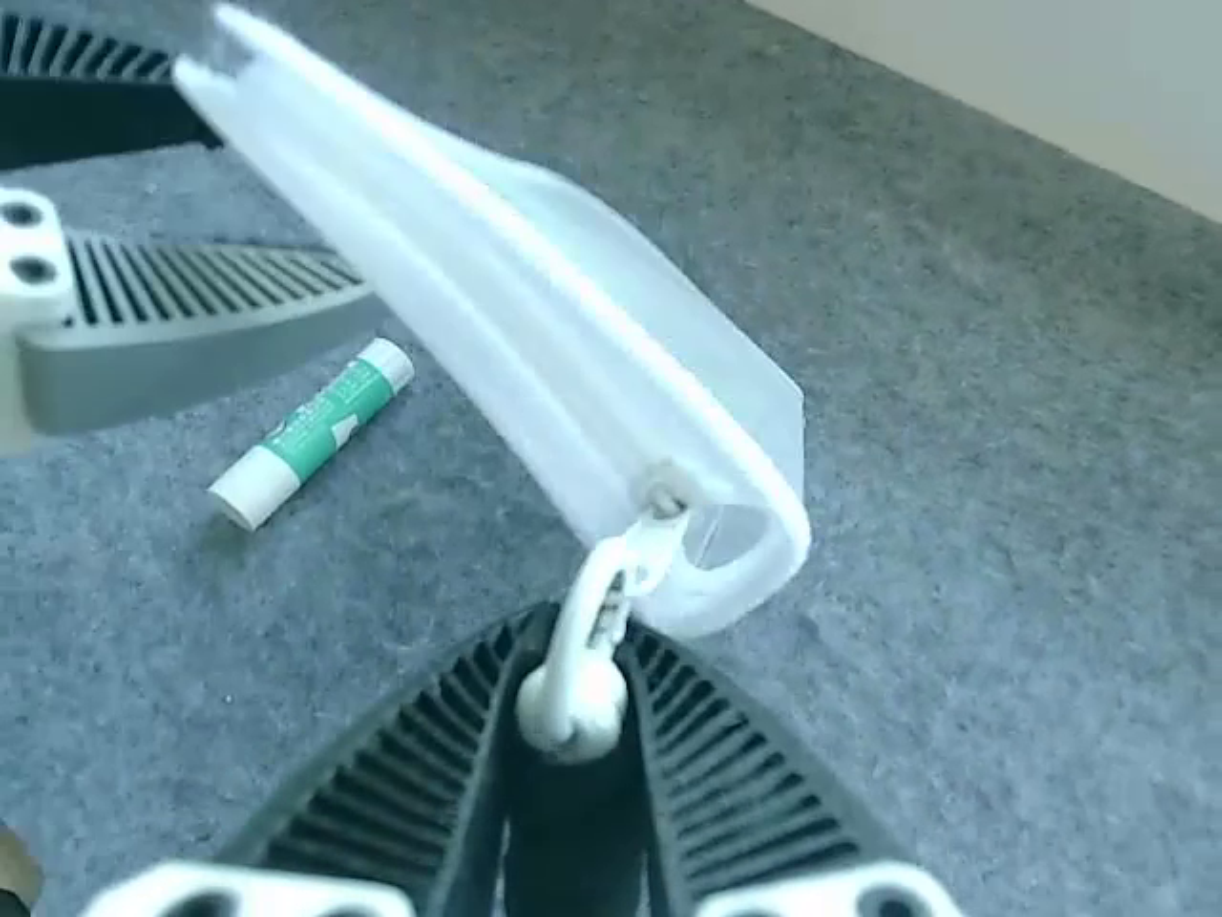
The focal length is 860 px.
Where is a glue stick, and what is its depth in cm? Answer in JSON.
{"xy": [316, 436], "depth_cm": 29.4}
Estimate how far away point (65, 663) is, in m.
0.260
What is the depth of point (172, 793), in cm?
24.2
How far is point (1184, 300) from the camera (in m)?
0.388
